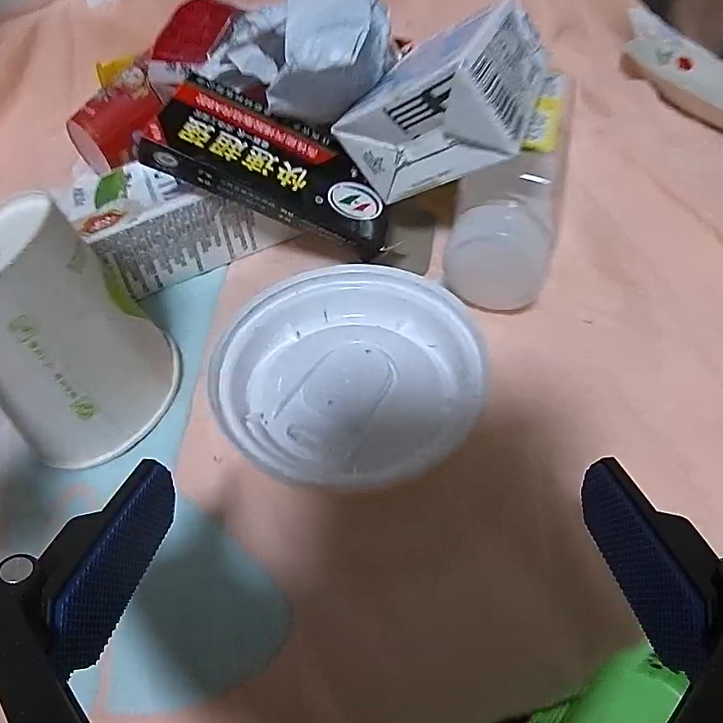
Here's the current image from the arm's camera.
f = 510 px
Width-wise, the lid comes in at 97 millimetres.
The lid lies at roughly 176 millimetres from the camera.
